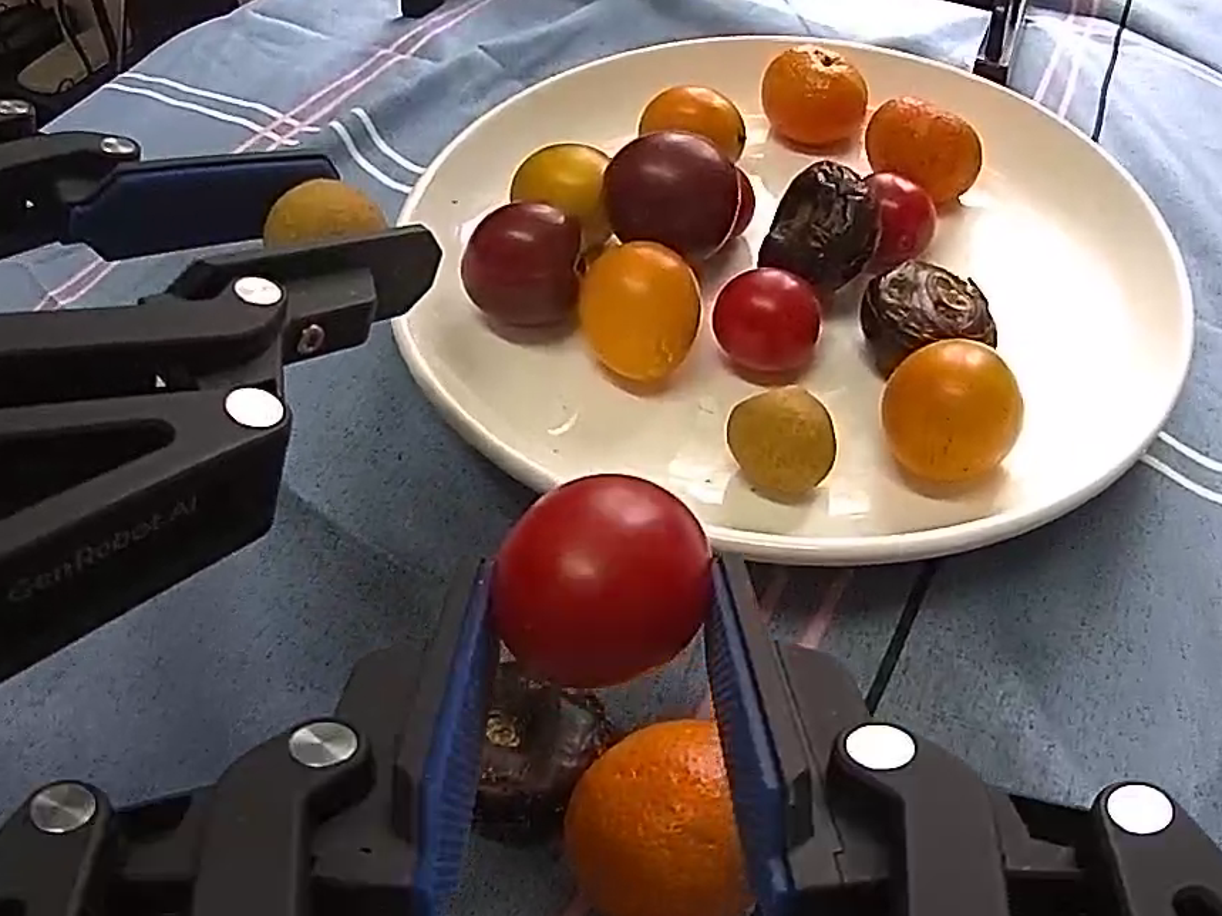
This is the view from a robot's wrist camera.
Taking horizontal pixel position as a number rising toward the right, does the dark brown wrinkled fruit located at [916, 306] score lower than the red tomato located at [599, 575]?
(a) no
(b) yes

a

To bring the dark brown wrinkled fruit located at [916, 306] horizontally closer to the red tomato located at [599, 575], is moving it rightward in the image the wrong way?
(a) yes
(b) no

a

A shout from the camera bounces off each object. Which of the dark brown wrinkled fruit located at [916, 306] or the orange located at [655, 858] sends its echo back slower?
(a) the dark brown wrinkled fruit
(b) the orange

a

